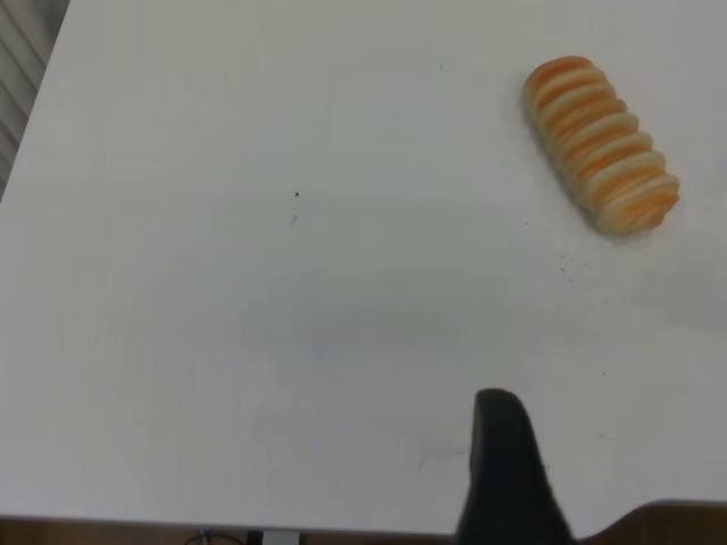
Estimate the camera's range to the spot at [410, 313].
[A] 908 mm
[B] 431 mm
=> B
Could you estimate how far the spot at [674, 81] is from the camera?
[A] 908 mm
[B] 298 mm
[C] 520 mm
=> C
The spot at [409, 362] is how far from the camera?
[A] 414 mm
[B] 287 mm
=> A
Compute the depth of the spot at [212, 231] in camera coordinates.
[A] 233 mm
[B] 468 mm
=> B
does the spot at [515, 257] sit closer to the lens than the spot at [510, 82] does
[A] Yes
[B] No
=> A
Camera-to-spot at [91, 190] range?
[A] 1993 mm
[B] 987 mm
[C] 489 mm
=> C
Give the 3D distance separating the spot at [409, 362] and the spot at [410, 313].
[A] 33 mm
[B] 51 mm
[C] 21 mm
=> A
